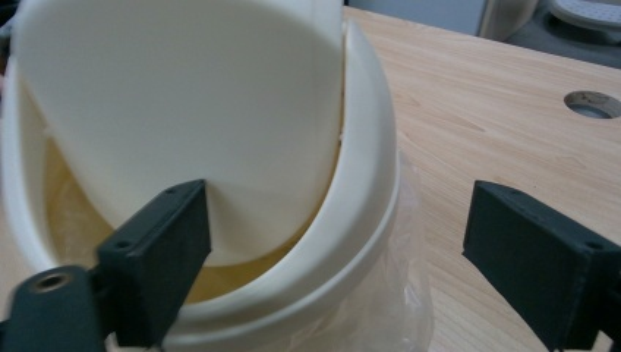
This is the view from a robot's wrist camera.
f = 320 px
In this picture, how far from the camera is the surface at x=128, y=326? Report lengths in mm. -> 64
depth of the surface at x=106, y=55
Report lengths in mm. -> 121
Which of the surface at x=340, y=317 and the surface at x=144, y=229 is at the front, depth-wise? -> surface at x=144, y=229
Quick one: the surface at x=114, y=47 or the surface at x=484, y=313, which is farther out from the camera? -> surface at x=484, y=313
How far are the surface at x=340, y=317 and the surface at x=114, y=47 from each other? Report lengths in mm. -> 189
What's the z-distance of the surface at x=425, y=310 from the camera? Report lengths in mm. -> 202
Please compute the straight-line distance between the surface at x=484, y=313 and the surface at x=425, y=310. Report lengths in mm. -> 35
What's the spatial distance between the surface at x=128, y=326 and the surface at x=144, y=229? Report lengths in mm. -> 19
